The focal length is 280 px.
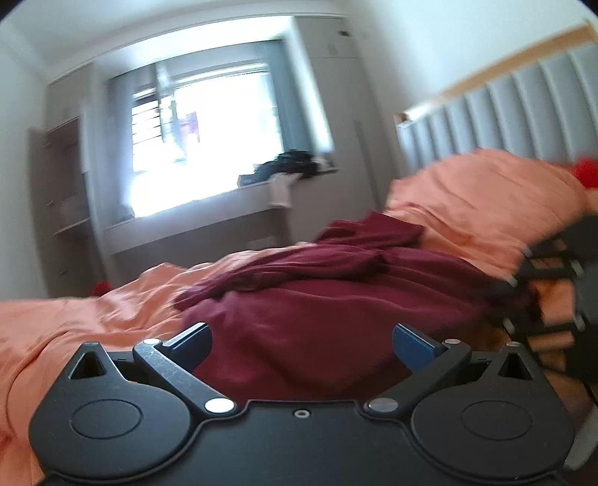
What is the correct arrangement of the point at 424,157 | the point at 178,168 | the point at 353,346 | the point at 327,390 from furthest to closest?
the point at 178,168 > the point at 424,157 > the point at 353,346 > the point at 327,390

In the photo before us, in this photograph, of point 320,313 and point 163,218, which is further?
point 163,218

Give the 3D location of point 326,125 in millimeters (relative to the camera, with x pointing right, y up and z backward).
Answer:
(178, 1061, -2034)

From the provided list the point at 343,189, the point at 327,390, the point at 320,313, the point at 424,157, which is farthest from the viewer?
the point at 343,189

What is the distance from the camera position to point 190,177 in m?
2.43

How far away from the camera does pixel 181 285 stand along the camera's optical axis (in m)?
0.64

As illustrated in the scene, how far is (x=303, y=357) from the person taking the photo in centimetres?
20.4

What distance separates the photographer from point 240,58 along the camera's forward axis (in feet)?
7.50

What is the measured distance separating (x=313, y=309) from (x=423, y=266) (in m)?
0.16

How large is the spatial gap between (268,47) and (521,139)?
8.351 feet

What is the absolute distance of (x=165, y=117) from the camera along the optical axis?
187.8 centimetres

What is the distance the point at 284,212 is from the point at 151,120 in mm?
1741

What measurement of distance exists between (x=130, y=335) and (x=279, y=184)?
1750 mm

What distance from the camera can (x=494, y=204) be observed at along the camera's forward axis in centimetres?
50.7

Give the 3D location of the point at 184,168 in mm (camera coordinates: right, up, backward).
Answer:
(-1138, 867, -2403)

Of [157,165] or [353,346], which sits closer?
[353,346]

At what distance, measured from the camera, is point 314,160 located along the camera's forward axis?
2.16 m

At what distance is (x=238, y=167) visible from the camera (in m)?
2.60

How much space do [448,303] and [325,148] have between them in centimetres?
215.4

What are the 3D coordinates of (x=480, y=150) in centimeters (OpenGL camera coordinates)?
(59.8, 37.0, -75.9)

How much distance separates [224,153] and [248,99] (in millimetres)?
671

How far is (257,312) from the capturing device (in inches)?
9.86
